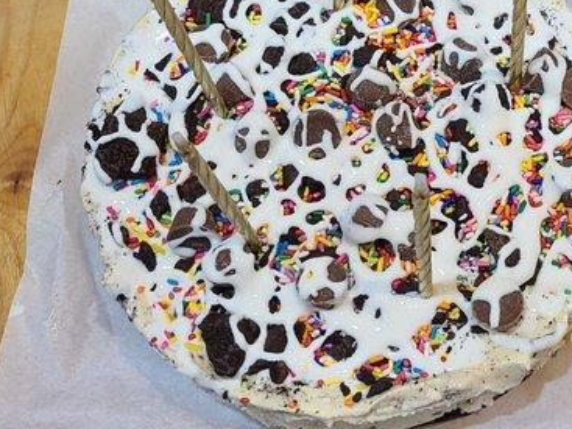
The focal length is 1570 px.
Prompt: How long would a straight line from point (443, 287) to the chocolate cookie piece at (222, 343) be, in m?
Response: 0.095 m

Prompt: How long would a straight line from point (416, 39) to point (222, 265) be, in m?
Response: 0.138 m

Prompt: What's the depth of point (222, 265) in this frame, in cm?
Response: 66.4 cm

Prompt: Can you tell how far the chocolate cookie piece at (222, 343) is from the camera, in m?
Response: 0.658 m

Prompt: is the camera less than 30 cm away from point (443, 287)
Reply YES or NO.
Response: NO

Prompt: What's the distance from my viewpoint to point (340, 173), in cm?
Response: 68.4 cm

